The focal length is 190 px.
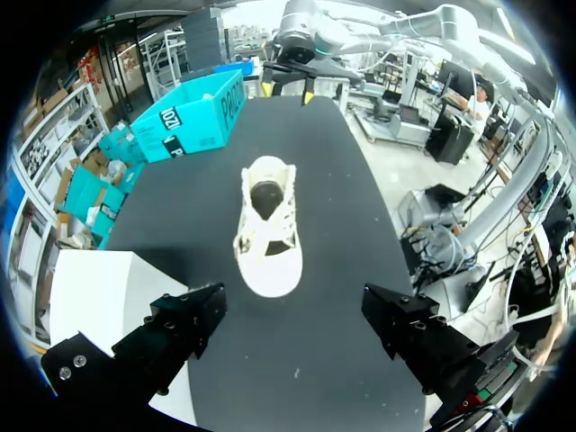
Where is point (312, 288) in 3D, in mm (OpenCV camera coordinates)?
(29, 103, 279)

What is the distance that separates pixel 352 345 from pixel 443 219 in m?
1.085

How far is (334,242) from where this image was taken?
1.063 feet

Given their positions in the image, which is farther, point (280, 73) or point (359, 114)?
point (359, 114)

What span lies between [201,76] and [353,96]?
2.453 m

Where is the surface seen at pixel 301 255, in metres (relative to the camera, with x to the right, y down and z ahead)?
(0.014, 0.056, 0.310)

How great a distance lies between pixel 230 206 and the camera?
1.186 feet

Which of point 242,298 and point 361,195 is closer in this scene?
point 242,298

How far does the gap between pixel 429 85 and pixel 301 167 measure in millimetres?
2572

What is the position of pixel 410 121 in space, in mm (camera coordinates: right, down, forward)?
(1278, -1093, 1576)

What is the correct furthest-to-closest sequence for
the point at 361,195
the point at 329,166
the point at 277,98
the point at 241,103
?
1. the point at 277,98
2. the point at 241,103
3. the point at 329,166
4. the point at 361,195

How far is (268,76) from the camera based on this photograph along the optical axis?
0.340m

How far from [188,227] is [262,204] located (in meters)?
0.169

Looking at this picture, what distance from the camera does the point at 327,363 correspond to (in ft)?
0.701

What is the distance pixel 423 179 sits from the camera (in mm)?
1536

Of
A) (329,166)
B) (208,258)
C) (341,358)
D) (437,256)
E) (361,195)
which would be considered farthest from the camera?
(437,256)

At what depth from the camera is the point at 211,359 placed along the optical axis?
20.7 cm

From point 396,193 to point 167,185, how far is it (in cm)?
153.7

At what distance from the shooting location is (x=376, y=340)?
230 mm

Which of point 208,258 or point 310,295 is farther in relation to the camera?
point 208,258

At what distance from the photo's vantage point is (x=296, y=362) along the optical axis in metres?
0.215

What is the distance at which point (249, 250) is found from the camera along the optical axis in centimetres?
24.8

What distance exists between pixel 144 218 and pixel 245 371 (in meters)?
0.379
